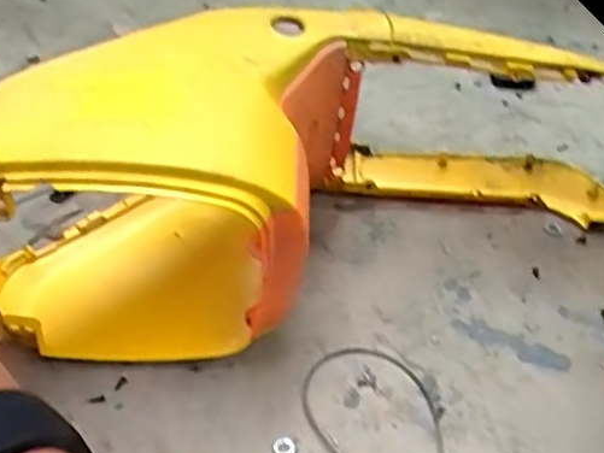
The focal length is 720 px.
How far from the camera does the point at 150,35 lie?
76.4 centimetres

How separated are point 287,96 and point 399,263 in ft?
0.897

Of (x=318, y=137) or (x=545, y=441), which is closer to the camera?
(x=545, y=441)

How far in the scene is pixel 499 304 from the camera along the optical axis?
0.902 metres

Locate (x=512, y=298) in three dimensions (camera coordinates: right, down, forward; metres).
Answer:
(0.267, 0.091, 0.909)

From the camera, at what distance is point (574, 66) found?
3.017 feet

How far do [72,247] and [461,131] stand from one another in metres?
0.662

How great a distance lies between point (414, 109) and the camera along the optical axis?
120.8 cm

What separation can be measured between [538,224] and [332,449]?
1.552 ft

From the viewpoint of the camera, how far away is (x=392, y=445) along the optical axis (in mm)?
743

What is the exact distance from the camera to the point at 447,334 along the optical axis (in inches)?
33.86

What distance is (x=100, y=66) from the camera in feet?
2.287

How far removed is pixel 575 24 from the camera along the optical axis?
4.977 feet

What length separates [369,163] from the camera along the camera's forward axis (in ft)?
3.528

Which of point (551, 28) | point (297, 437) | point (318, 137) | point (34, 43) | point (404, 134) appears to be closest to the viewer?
point (297, 437)

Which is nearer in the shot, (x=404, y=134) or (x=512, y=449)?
(x=512, y=449)

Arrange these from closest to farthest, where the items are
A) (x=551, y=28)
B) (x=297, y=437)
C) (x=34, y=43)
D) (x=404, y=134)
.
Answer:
(x=297, y=437), (x=404, y=134), (x=34, y=43), (x=551, y=28)

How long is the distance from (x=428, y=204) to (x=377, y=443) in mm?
412

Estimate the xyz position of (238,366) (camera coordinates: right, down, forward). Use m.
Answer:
(-0.071, 0.155, 0.796)

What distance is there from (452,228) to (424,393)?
287mm

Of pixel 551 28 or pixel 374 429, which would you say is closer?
pixel 374 429

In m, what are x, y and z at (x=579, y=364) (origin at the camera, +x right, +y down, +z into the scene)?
(0.327, 0.163, 0.843)

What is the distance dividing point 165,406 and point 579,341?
494mm
